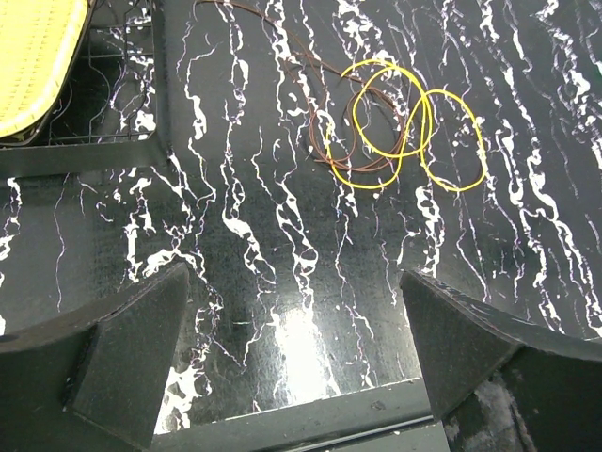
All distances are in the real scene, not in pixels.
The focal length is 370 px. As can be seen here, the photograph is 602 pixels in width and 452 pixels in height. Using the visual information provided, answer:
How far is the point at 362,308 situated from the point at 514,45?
1.497 feet

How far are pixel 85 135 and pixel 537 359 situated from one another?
0.409 m

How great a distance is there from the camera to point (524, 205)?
17.84 inches

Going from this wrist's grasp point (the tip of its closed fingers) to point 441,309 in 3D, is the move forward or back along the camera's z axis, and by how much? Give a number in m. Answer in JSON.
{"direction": "back", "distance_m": 0.036}

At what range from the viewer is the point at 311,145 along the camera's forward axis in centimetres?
41.2

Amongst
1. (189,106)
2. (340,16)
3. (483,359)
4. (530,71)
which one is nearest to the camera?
(483,359)

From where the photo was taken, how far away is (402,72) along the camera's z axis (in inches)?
18.49

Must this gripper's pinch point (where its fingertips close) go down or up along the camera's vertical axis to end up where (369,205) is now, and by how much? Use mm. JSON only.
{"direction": "up", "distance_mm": 46}

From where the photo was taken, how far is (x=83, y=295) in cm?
32.3

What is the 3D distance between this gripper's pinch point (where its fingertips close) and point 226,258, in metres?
0.222

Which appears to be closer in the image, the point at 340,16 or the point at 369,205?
the point at 369,205

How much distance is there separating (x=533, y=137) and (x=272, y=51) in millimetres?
362

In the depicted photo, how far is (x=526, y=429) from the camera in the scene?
7.4 centimetres

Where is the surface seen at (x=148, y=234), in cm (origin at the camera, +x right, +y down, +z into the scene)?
(-14.7, 0.4, 34.9)

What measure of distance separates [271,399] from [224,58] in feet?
1.205

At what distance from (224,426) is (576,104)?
0.616 metres

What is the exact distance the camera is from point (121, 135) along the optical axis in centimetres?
36.7

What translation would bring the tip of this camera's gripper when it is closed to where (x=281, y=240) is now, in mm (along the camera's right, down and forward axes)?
(-19, -8, 226)

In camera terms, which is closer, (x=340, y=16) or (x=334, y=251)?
(x=334, y=251)

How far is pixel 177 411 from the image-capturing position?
0.314 m

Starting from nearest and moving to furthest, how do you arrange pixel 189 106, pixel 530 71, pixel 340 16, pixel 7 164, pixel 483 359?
pixel 483 359, pixel 7 164, pixel 189 106, pixel 340 16, pixel 530 71

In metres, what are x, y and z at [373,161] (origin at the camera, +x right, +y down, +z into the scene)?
(0.083, -0.078, 0.424)

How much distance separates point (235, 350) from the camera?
33.7 cm

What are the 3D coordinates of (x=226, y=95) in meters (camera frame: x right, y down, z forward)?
(-0.085, -0.149, 0.407)

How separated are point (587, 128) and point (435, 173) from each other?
269 mm

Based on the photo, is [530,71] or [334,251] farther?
[530,71]

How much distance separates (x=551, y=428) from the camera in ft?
0.222
